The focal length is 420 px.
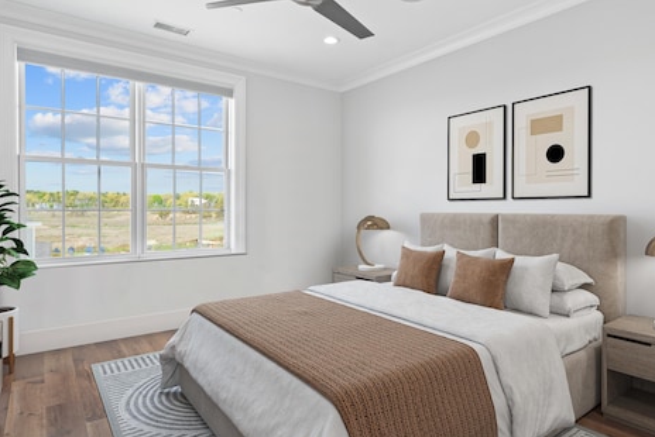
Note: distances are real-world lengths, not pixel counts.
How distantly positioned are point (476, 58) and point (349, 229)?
100 inches

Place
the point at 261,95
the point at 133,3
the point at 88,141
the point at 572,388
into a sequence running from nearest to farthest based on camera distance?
the point at 572,388, the point at 133,3, the point at 88,141, the point at 261,95

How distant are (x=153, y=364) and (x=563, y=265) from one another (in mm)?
3149

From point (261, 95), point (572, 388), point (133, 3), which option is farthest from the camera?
point (261, 95)

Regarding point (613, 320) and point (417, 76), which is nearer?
point (613, 320)

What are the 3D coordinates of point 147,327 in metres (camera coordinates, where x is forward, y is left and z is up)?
(4.20, 1.72, -1.05)

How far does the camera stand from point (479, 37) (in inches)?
143

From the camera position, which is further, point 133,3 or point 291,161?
point 291,161

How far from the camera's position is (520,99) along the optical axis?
3.36 meters

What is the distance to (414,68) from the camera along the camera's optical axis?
4392 mm

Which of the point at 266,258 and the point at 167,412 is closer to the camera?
the point at 167,412

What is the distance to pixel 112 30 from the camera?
388 cm

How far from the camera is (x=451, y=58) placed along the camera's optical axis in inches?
156

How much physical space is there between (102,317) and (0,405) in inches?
48.3

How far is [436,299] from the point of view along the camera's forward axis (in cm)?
288

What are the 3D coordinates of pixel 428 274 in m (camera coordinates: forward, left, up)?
(3.20, -0.79, -0.43)

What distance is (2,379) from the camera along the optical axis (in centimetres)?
303

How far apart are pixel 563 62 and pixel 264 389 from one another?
3.08 meters

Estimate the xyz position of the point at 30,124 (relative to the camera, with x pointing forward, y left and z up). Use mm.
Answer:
(3794, 2548, 814)

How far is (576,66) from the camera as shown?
2985 millimetres

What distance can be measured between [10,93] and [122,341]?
89.8 inches

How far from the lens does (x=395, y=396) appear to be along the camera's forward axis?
159cm

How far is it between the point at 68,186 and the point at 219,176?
1395 millimetres
